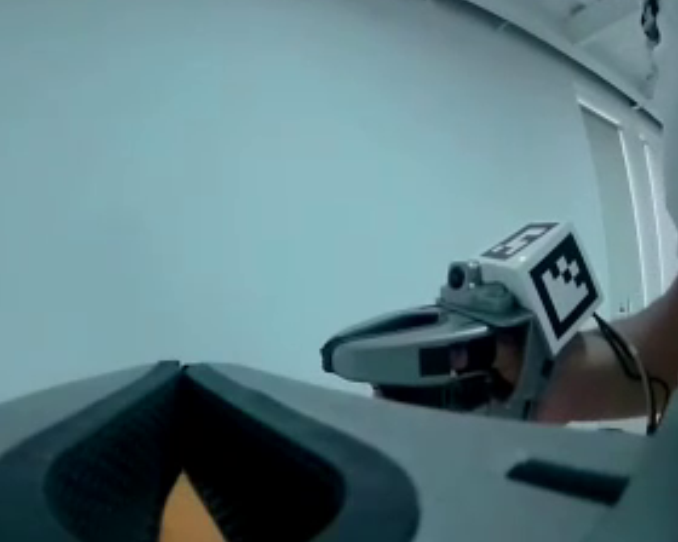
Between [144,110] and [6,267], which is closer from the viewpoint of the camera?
[6,267]

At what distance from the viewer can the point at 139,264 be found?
3.355 feet

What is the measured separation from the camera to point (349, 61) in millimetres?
1565

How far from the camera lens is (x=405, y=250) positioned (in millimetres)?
1651

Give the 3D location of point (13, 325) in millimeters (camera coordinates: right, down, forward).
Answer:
(-907, 213, 789)

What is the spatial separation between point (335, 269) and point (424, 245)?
49.2 cm

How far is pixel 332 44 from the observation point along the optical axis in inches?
59.84

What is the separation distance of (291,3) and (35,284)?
159.4cm

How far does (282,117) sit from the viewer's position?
1342mm

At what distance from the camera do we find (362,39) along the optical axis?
5.332 ft

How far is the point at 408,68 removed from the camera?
177.7 centimetres

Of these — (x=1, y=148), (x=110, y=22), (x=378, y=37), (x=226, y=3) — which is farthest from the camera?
(x=378, y=37)

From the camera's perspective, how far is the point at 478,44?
2173 millimetres

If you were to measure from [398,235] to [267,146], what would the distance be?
0.678 m

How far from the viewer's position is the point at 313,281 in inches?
54.56

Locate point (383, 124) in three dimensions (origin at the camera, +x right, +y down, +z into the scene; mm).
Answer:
(229, -644, 1640)

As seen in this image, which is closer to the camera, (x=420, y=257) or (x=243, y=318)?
(x=243, y=318)

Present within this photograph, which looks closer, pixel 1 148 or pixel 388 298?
pixel 1 148

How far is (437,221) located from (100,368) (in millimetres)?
1510

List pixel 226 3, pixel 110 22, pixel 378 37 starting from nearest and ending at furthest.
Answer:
pixel 110 22, pixel 226 3, pixel 378 37

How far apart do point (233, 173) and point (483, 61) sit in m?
1.868

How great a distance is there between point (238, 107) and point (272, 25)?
47.0 centimetres

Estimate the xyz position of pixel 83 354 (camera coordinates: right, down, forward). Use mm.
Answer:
(-726, 289, 917)
